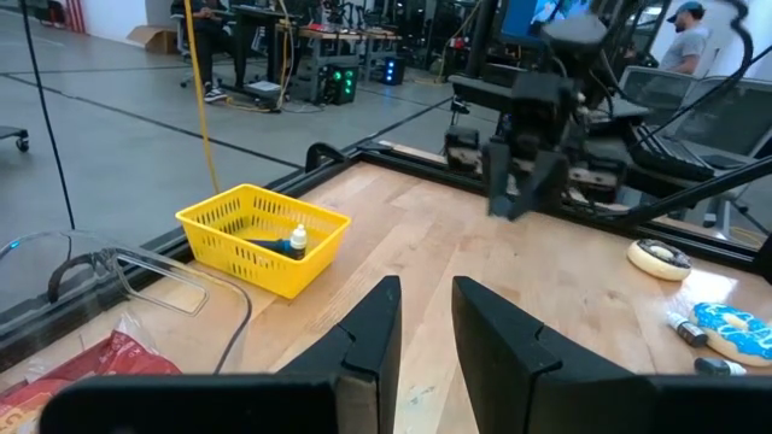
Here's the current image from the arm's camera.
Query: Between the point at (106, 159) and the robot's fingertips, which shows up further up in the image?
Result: The point at (106, 159).
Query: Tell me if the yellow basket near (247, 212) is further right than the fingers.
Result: No.
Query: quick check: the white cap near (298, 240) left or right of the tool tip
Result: left
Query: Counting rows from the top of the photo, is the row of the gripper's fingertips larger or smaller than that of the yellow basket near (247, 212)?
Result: Larger.
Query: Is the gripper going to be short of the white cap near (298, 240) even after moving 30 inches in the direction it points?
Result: No.
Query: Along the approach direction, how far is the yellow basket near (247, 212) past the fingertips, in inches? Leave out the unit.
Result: 14
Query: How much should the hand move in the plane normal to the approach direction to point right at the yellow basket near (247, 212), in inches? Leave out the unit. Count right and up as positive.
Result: [-7, -4]
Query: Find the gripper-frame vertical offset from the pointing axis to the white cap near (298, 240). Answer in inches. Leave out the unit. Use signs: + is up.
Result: -4
